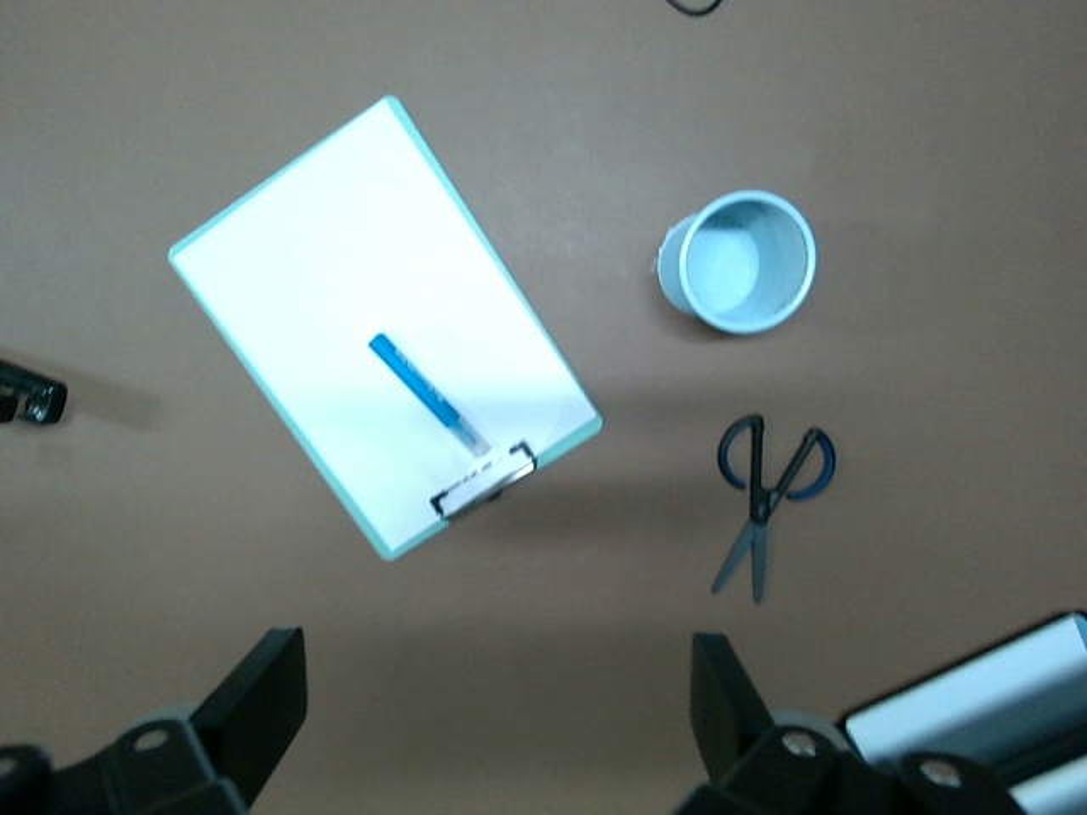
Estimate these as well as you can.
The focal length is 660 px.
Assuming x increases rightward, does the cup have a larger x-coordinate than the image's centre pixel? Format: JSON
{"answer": "yes"}
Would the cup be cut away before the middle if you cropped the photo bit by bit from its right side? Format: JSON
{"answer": "yes"}
